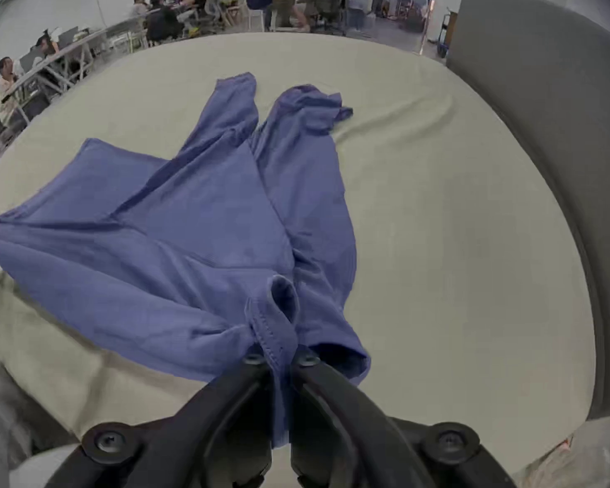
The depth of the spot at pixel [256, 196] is 21 centimeters.
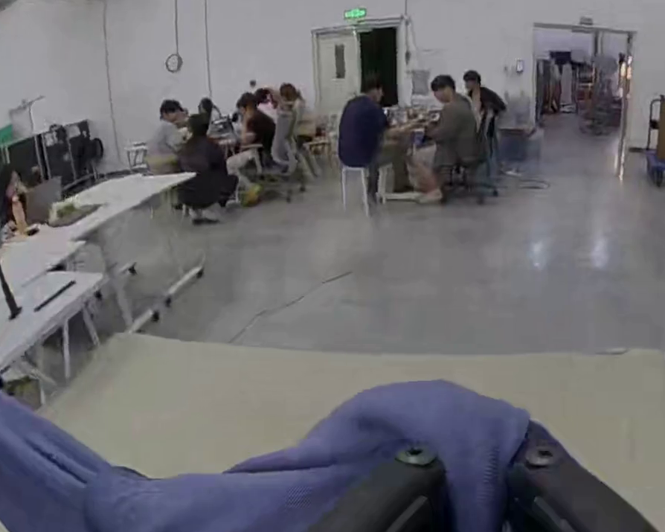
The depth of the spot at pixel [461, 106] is 367 centimeters.
